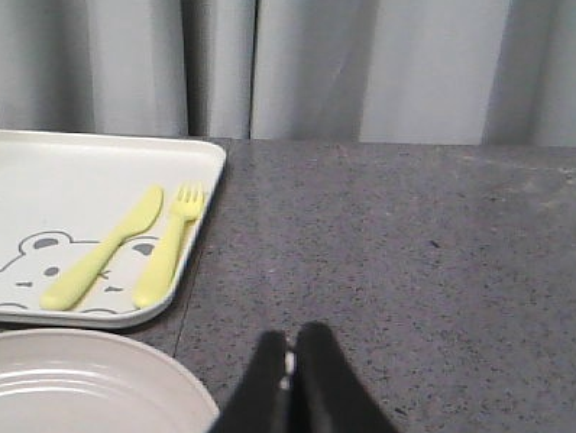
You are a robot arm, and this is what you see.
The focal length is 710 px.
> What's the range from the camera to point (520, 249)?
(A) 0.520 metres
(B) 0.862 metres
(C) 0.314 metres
(A) 0.520 metres
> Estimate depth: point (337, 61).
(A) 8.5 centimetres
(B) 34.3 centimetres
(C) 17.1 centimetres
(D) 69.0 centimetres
(D) 69.0 centimetres
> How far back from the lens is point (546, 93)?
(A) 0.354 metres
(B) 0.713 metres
(B) 0.713 metres
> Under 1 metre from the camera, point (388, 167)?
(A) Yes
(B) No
(A) Yes
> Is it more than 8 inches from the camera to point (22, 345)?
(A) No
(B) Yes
(B) Yes
